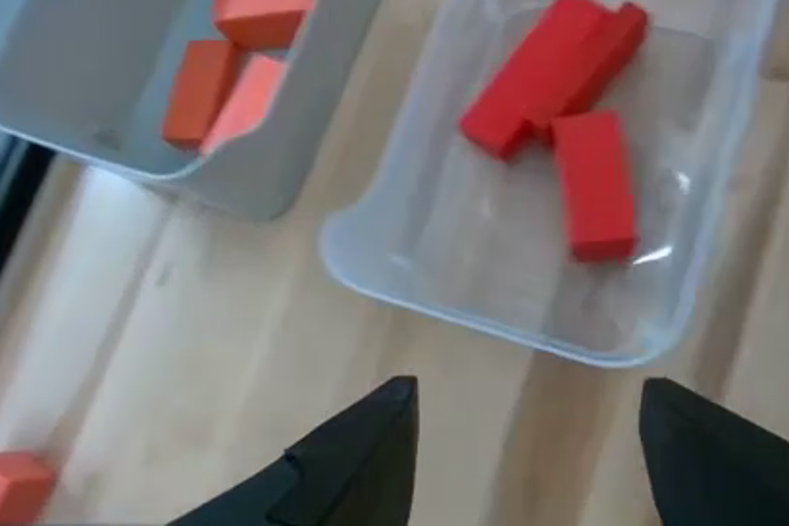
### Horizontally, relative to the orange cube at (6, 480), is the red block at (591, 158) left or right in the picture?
Right.

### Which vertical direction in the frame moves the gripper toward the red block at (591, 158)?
Up.

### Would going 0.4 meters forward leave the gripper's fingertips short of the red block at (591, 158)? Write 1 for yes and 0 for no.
0

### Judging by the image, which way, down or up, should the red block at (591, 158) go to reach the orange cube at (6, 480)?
Down.

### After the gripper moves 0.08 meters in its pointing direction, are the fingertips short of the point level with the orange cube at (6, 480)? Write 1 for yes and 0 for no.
1

